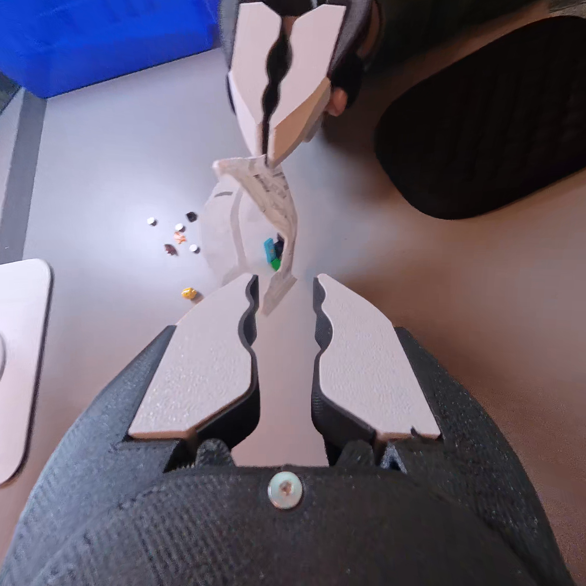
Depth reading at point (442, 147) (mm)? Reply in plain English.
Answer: The estimated depth of point (442, 147) from the camera is 224 millimeters.
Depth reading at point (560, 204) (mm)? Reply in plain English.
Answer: The estimated depth of point (560, 204) from the camera is 213 millimeters.
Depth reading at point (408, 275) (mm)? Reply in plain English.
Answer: The estimated depth of point (408, 275) from the camera is 224 millimeters.
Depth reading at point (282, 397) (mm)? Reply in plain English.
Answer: The estimated depth of point (282, 397) from the camera is 223 millimeters.
